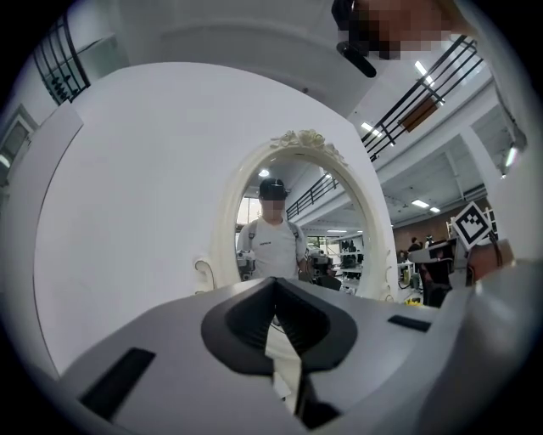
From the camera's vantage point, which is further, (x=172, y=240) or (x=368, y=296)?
(x=368, y=296)

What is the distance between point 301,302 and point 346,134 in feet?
2.863

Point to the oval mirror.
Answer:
(301,213)

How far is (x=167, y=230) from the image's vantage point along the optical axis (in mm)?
239

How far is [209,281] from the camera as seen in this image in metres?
0.227

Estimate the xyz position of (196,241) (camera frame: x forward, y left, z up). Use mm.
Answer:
(247, 164, -52)

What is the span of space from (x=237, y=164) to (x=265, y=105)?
1.315 ft

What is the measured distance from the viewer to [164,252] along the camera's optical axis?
225 millimetres

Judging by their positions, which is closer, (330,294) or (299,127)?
(330,294)

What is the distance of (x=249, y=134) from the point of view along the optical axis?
14.98 inches

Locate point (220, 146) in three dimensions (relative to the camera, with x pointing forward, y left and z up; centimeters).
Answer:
(33.4, 15.7, 20.8)

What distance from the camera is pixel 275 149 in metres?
0.360

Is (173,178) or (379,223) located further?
(379,223)

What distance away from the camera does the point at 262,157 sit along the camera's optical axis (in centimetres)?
34.1

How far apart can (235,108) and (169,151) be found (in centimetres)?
32.1

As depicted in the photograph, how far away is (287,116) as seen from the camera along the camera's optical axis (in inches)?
19.08

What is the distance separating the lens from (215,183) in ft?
0.969

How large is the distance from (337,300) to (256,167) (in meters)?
0.334
